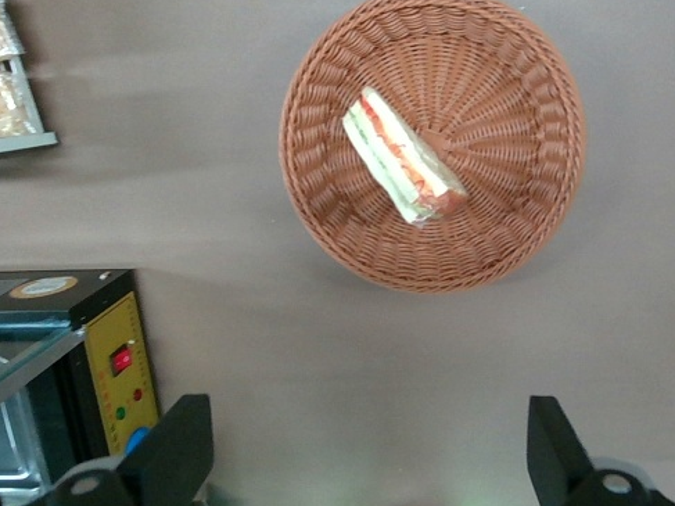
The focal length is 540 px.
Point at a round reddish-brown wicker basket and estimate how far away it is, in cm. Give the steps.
Location: (507, 72)
Endpoints: (279, 139), (584, 139)
Apparent size = 584 - 279 = 305 px
Physical size ~ 29.0 cm
Depth = focal length * physical size / apparent size = 540 * 29.0 / 305 = 51.3 cm
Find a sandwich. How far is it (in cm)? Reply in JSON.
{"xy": [401, 155], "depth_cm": 48.7}
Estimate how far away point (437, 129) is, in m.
0.55
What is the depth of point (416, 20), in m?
0.51
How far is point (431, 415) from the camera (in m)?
0.66
